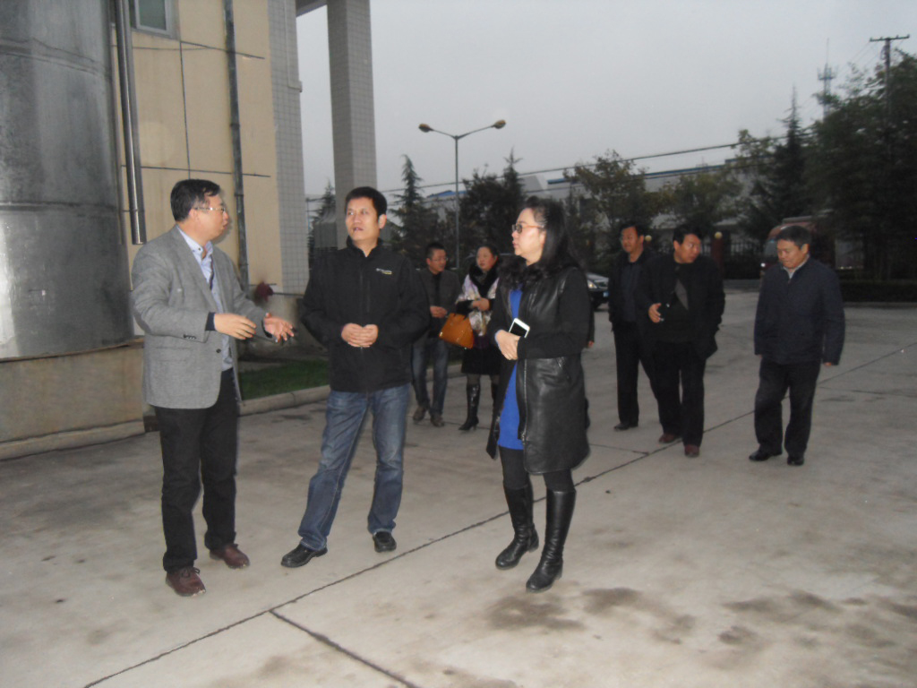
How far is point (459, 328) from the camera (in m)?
6.180
